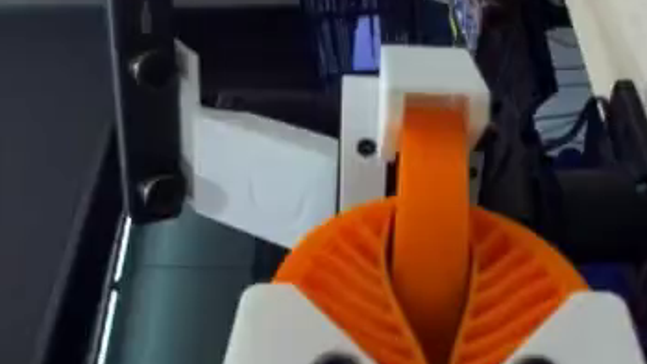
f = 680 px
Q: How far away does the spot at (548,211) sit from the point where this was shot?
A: 394 millimetres
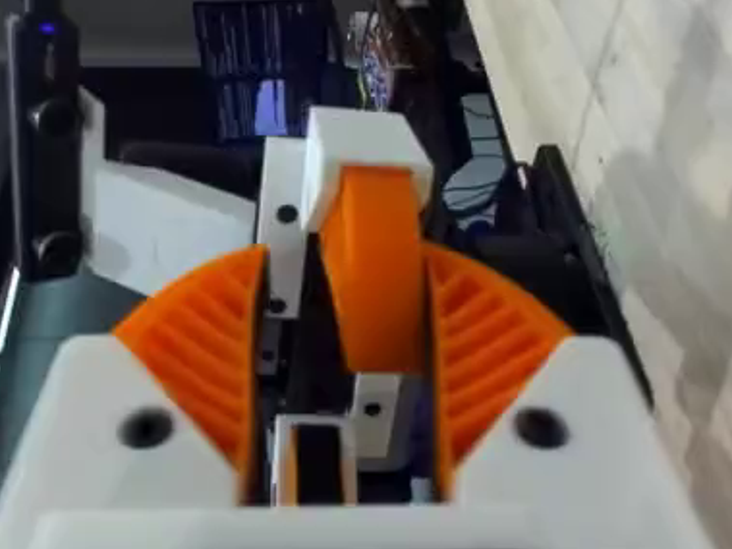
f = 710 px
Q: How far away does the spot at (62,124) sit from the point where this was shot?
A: 345 millimetres
